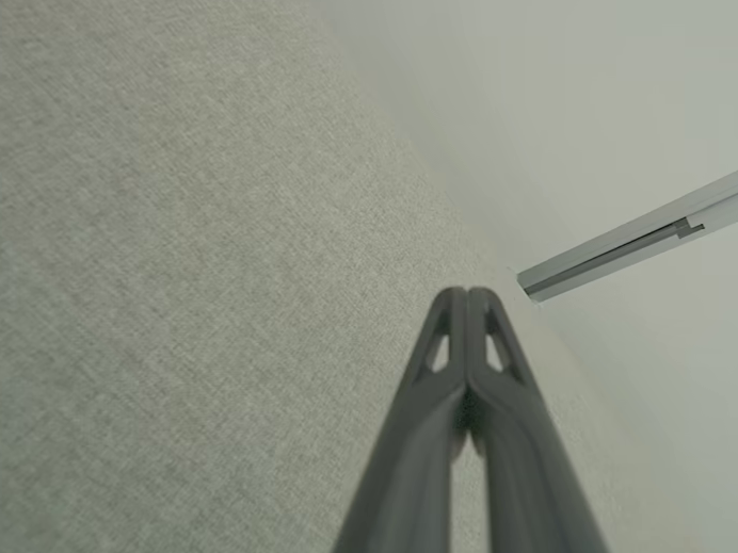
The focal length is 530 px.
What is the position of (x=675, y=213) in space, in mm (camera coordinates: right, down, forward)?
(400, -83, 624)

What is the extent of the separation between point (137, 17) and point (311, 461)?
20.0 centimetres

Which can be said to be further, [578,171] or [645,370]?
[645,370]

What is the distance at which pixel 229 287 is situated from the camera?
0.214m

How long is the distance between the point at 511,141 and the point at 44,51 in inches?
21.76

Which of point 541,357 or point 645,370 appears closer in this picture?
point 541,357

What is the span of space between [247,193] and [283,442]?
107 millimetres

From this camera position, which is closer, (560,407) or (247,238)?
(247,238)

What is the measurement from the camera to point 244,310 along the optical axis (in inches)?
8.43

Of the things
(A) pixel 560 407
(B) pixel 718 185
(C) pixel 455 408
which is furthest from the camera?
(B) pixel 718 185

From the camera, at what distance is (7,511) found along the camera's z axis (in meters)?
0.144

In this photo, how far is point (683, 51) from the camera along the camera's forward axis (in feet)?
1.739

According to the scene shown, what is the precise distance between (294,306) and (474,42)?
0.513 metres

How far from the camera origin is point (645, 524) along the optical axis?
392 mm

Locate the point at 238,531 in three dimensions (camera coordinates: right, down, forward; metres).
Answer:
(-0.041, 0.082, 0.179)

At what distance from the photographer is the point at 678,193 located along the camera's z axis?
0.608 meters

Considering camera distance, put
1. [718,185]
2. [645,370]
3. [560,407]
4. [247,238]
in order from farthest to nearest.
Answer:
[645,370], [718,185], [560,407], [247,238]

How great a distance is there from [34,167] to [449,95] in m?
0.558

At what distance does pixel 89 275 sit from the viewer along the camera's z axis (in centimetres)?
18.1

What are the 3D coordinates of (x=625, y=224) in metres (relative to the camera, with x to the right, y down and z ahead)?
(0.345, -0.071, 0.657)

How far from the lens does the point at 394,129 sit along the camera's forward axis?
1.222ft

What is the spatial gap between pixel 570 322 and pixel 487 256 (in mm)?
442

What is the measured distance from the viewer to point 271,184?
25.5 cm
